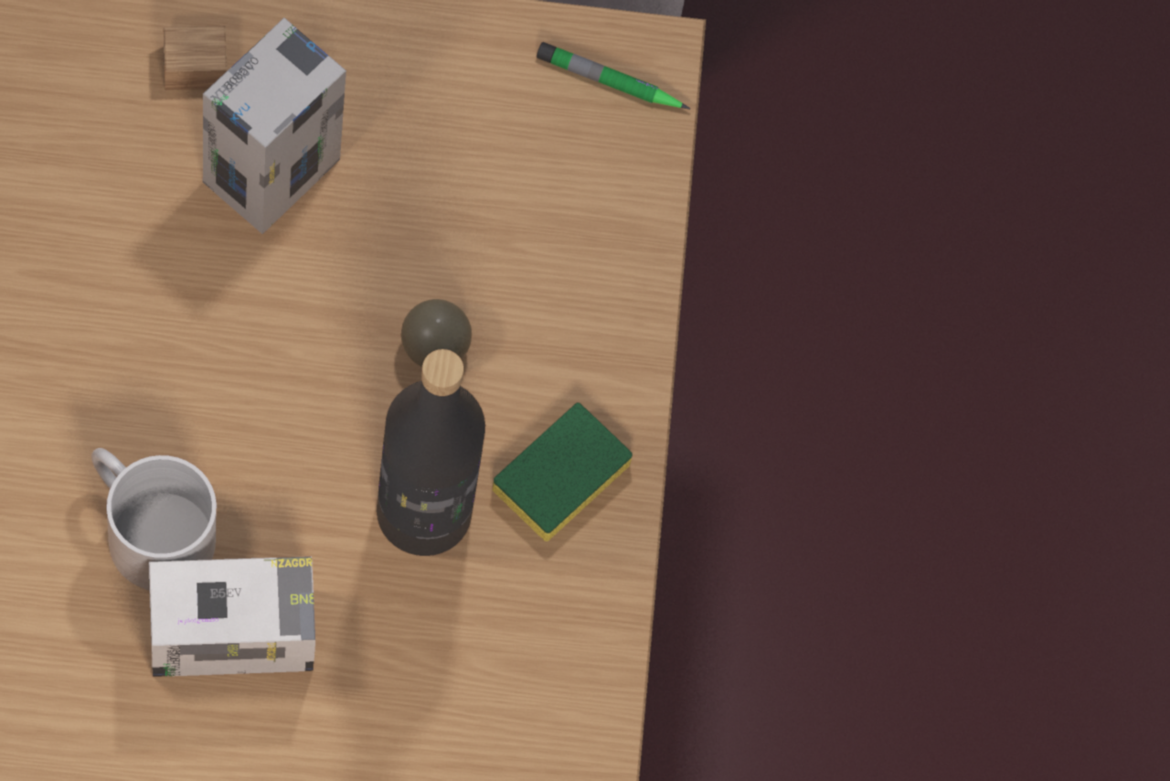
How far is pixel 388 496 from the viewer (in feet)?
11.86

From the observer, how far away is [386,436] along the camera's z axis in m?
3.53

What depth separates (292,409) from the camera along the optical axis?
3.73m

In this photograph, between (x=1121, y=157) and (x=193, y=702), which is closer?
(x=193, y=702)

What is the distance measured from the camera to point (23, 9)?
12.602 feet

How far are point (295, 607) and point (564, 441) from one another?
272 mm

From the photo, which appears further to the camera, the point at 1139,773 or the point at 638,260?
the point at 1139,773

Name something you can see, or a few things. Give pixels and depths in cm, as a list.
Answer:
- box (272, 125): 363.4 cm

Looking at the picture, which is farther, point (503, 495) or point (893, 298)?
point (893, 298)

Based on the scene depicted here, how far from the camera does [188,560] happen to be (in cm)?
361.4

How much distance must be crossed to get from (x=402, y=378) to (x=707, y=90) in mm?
1039

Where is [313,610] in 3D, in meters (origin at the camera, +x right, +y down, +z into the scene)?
(-0.209, 0.169, 3.586)

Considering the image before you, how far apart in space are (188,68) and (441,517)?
454 millimetres

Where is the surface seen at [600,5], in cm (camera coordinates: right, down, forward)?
(1.5, -37.1, 450.0)

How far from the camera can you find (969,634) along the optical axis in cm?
451.1

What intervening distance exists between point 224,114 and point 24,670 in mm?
459

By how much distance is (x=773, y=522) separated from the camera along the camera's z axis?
178.67 inches

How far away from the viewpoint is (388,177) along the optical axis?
12.501 ft
